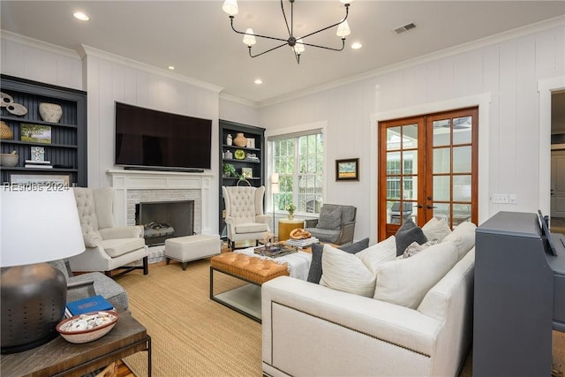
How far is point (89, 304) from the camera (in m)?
1.488
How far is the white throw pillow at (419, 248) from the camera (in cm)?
186.6
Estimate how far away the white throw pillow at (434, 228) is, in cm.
259.8
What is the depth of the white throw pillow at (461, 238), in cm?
207.4
